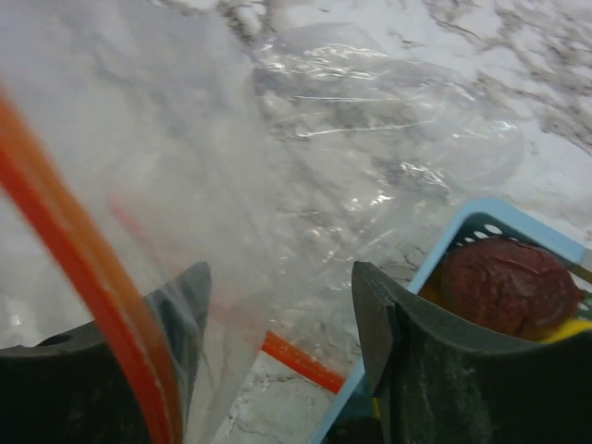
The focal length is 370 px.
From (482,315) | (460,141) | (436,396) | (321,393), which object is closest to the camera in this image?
(436,396)

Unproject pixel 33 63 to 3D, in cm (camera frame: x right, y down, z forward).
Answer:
(-26.4, -16.0, 36.0)

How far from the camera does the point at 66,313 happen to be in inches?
11.72

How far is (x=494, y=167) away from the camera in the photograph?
0.945 feet

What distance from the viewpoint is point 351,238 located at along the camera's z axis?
0.287 metres

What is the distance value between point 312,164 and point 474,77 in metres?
0.157

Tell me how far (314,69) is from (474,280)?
0.762 feet

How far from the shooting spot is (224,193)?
306mm

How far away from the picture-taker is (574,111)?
292 mm

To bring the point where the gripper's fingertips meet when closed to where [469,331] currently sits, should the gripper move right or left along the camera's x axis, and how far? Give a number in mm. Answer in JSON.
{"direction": "right", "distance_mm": 43}

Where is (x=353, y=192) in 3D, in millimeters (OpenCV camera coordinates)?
(45, -25, 295)

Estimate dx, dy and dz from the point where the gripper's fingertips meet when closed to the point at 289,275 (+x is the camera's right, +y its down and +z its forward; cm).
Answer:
(0.1, 2.2, 13.7)

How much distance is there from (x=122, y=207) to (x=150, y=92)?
0.113 m

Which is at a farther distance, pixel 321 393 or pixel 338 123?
pixel 338 123

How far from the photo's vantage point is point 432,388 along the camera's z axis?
6.8 centimetres

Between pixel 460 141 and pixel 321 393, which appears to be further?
pixel 460 141

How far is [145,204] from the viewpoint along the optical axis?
0.312 metres

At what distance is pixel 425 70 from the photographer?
0.313 metres

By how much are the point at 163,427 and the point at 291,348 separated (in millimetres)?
185

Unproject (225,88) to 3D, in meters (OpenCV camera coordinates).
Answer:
(-0.066, -0.123, 0.330)

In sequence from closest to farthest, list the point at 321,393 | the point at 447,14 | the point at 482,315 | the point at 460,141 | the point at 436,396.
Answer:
the point at 436,396 < the point at 482,315 < the point at 321,393 < the point at 460,141 < the point at 447,14

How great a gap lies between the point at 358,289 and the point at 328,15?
29.5cm

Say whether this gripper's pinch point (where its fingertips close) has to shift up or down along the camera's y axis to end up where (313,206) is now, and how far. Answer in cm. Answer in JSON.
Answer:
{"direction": "up", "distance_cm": 3.2}

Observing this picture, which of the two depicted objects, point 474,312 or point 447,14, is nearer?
point 474,312

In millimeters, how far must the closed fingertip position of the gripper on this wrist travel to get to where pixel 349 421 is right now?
107

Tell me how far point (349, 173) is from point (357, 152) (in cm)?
2.0

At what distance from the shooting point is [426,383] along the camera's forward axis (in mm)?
71
